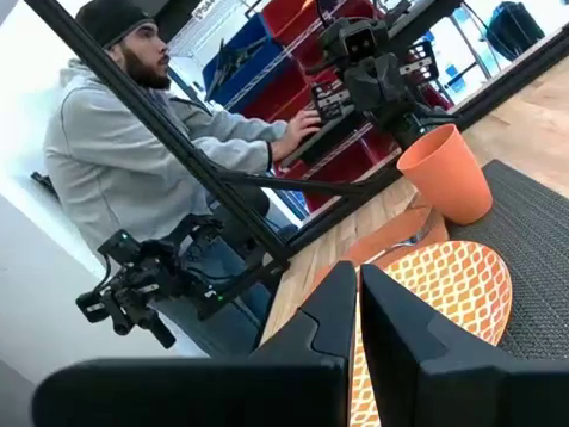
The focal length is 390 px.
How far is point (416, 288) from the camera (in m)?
0.41
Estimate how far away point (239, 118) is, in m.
1.05
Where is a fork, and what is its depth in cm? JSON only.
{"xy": [433, 214], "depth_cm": 50.5}
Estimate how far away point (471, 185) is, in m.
0.44
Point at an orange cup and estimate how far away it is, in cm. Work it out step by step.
Location: (438, 165)
Edges: (420, 139), (484, 213)
Apparent size = √((484 - 420)² + (213 - 139)²) = 98 px
Physical size ≈ 11.5 cm
Distance = focal length · physical size / apparent size = 390 · 11.5 / 98 = 45.8 cm
